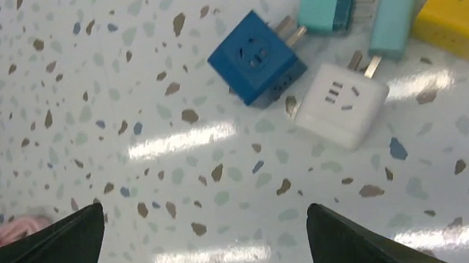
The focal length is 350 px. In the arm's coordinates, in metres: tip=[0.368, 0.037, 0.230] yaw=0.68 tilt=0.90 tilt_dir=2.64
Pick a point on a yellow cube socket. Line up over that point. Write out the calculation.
Yellow cube socket: at (452, 20)
Spot straight below the gripper: (301, 174)
Error right in the image ≈ 0.111 m
Error up in the image ≈ 0.115 m
Image right, in the arm's axes = (cos(yaw), sin(yaw)) = (cos(0.68), sin(0.68)) = (0.778, 0.629)
Image up, in the arm's axes = (-sin(yaw), cos(yaw)) = (-0.629, 0.778)
Move = error right · image right + error up · image up = 0.111 · (0.778, 0.629) + 0.115 · (-0.629, 0.778) = (0.014, 0.159) m
Goal = tip + move = (0.368, 0.037) + (0.014, 0.159) = (0.382, 0.196) m
Distance to move = √(0.014² + 0.159²) = 0.160 m
Lined up before the move (within 0.02 m)? 0.160 ≥ 0.02, so no
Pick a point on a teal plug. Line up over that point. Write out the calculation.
Teal plug: at (396, 7)
Spot straight below the gripper: (301, 174)
Error right in the image ≈ 0.077 m
Error up in the image ≈ 0.135 m
Image right, in the arm's axes = (cos(yaw), sin(yaw)) = (cos(0.68), sin(0.68)) = (0.778, 0.629)
Image up, in the arm's axes = (-sin(yaw), cos(yaw)) = (-0.629, 0.778)
Move = error right · image right + error up · image up = 0.077 · (0.778, 0.629) + 0.135 · (-0.629, 0.778) = (-0.025, 0.153) m
Goal = tip + move = (0.368, 0.037) + (-0.025, 0.153) = (0.343, 0.190) m
Distance to move = √((-0.025)² + 0.153²) = 0.155 m
Lined up before the move (within 0.02 m)? 0.155 ≥ 0.02, so no
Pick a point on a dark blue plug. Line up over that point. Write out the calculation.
Dark blue plug: at (252, 60)
Spot straight below the gripper: (301, 174)
Error right in the image ≈ -0.031 m
Error up in the image ≈ 0.100 m
Image right, in the arm's axes = (cos(yaw), sin(yaw)) = (cos(0.68), sin(0.68)) = (0.778, 0.629)
Image up, in the arm's axes = (-sin(yaw), cos(yaw)) = (-0.629, 0.778)
Move = error right · image right + error up · image up = -0.031 · (0.778, 0.629) + 0.100 · (-0.629, 0.778) = (-0.087, 0.058) m
Goal = tip + move = (0.368, 0.037) + (-0.087, 0.058) = (0.281, 0.095) m
Distance to move = √((-0.087)² + 0.058²) = 0.105 m
Lined up before the move (within 0.02 m)? 0.105 ≥ 0.02, so no
